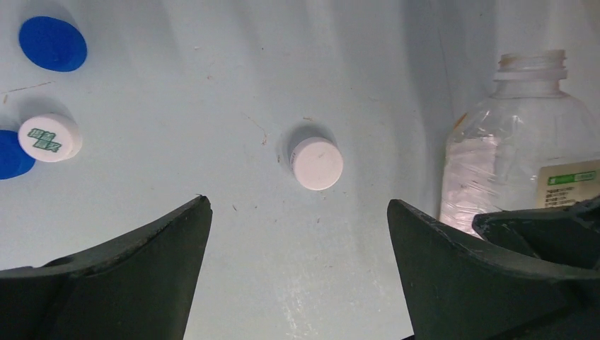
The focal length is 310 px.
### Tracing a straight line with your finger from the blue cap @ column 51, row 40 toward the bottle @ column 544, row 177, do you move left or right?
right

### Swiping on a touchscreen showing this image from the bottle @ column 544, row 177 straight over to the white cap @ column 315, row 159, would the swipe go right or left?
left

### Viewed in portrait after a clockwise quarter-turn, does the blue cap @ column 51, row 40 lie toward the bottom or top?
top

